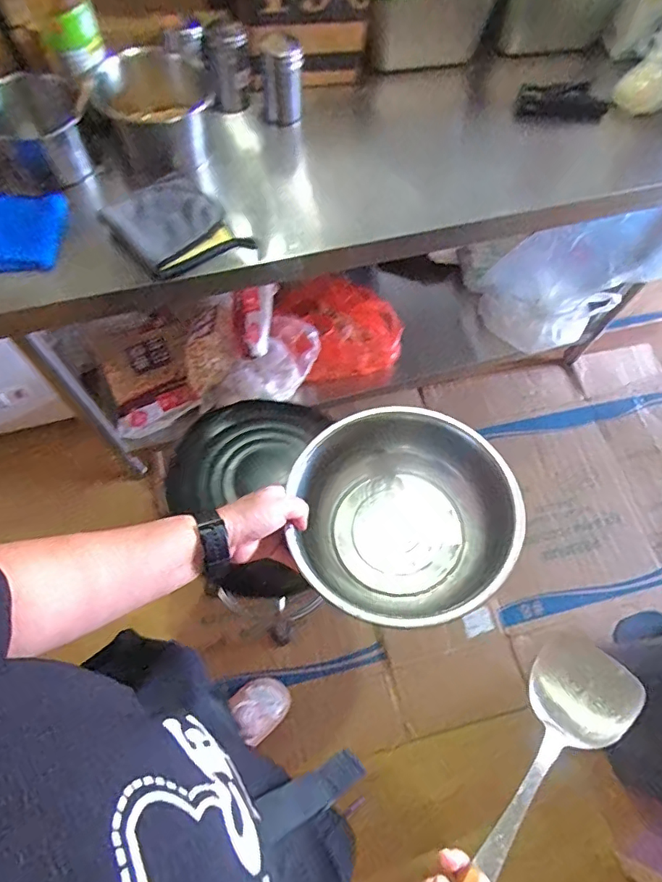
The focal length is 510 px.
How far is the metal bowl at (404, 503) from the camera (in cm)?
52.2
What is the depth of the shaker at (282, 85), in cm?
82.5
